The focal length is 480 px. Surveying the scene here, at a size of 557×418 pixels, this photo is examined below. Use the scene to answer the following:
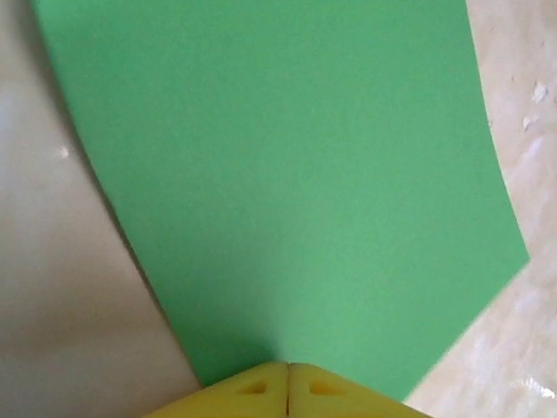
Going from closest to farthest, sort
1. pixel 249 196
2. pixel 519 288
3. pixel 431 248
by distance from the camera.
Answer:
pixel 249 196 → pixel 431 248 → pixel 519 288

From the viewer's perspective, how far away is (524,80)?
14.2 cm

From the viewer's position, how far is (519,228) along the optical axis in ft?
0.507

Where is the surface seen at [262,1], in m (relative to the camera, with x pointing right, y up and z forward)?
(-0.003, 0.034, 0.080)

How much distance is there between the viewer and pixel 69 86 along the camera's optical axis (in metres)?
0.063

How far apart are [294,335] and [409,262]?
1.50 inches

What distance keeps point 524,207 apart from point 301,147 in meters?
0.100

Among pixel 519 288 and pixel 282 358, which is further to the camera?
pixel 519 288

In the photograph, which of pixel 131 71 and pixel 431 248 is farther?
pixel 431 248

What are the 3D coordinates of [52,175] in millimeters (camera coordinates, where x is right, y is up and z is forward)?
(-30, 4, 64)

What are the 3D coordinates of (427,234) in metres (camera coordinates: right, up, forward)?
(0.038, -0.007, 0.121)

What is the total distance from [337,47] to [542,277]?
0.428 feet

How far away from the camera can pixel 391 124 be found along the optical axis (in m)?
0.106

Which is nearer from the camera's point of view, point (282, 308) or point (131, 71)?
point (131, 71)

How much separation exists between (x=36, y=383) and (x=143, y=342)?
16mm

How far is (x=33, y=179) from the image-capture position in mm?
62

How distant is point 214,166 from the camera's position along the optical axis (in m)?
0.079

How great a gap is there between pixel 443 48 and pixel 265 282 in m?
0.071

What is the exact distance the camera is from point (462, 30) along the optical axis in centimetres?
11.7

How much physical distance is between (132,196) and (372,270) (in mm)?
59

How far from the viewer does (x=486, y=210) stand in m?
0.139

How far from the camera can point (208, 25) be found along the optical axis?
0.245 feet

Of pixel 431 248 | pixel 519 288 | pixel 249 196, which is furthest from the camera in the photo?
pixel 519 288
